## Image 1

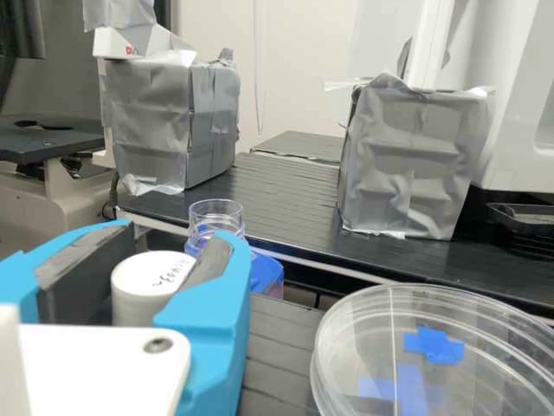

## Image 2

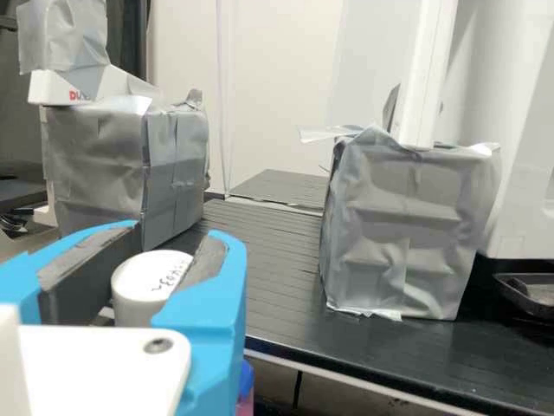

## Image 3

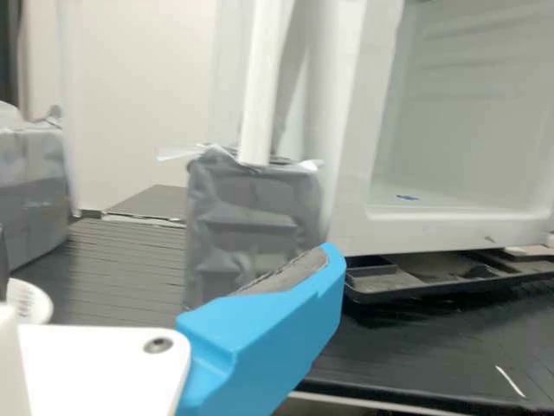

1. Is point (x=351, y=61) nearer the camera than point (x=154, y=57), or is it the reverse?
Point (x=351, y=61)
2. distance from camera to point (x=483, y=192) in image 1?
Around 30.8 cm
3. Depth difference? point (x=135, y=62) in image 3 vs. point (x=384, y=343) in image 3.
Around 72.0 cm
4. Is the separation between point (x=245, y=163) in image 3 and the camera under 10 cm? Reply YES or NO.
NO
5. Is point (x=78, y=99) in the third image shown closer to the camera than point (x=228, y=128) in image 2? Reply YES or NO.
YES
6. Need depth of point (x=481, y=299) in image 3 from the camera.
Around 34.5 cm
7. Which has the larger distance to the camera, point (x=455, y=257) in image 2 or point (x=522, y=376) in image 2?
Point (x=455, y=257) in image 2
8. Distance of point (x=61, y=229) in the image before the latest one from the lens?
Around 32.0 cm
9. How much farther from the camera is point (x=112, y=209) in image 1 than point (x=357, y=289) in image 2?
18.5 cm
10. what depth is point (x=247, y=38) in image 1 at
Around 106.1 cm
